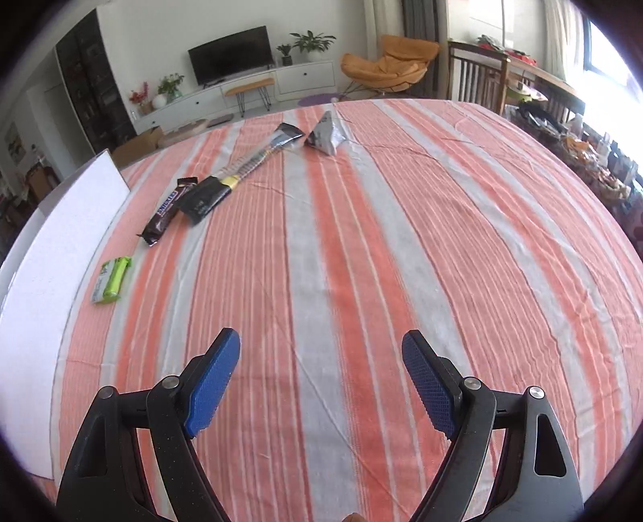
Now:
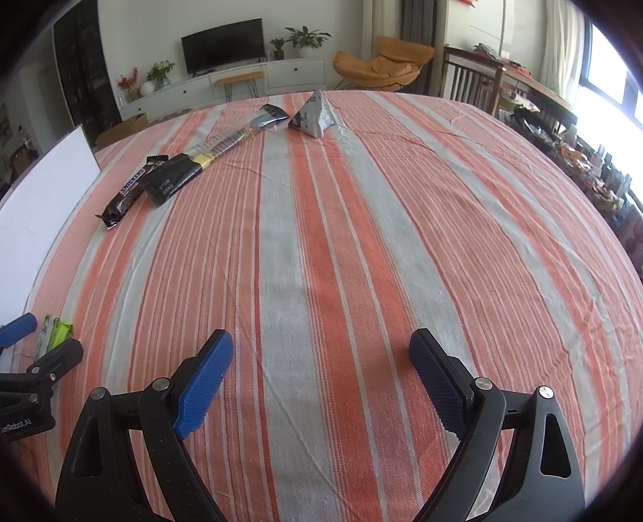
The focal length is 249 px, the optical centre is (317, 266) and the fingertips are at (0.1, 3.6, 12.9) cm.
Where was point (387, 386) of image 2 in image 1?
[392, 365]
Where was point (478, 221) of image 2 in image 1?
[474, 226]
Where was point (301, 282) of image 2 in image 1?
[323, 285]
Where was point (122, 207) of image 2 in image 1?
[161, 226]
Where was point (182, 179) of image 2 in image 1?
[214, 200]
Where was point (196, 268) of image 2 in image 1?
[236, 279]
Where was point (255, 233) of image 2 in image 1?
[284, 247]
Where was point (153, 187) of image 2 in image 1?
[189, 208]
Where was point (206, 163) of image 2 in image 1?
[234, 184]
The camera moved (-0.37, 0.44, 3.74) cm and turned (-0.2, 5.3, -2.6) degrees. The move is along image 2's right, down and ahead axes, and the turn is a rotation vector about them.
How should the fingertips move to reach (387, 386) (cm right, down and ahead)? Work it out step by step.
In image 1: (392, 365)
Lens distortion: large, but it has little effect on this depth
Without the rotation = (392, 365) rotated by (0.2, -5.3, 2.6) degrees = (363, 365)
Shift in x = 363 − 387 = -24 px
Pixels from centre = 363 − 317 = 46 px
Depth = (focal length × move right − pixels from centre × move ahead) / shift = (249 × (-0.37) − 46 × 3.74) / (-24) = (-92.13 − 172.04) / (-24) = -264.17 / (-24) = 11.0 cm
Right of the camera ≈ 3.5 cm
Down from the camera ≈ 6.0 cm
From the fingertips = (right, down, depth) − fingertips = (3.5, 6.0, 11.0) − (0.1, 3.6, 12.9) = (3.4, 2.4, -1.9) cm
Between the fingers? maybe
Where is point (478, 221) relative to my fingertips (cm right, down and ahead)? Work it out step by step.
In image 1: (474, 226)
Lens distortion: large, but it has little effect on this depth
Without the rotation = (474, 226) rotated by (0.2, -5.3, 2.6) degrees = (445, 233)
Shift in x = 445 − 478 = -33 px
Pixels from centre = 445 − 317 = 128 px
Depth = (focal length × move right − pixels from centre × move ahead) / shift = (249 × (-0.37) − 128 × 3.74) / (-33) = (-92.13 − 478.72) / (-33) = -570.85 / (-33) = 17.3 cm
Right of the camera ≈ 13.4 cm
Down from the camera ≈ -3.7 cm
From the fingertips = (right, down, depth) − fingertips = (13.4, -3.7, 17.3) − (0.1, 3.6, 12.9) = (13.3, -7.3, 4.4) cm
Between the fingers? no
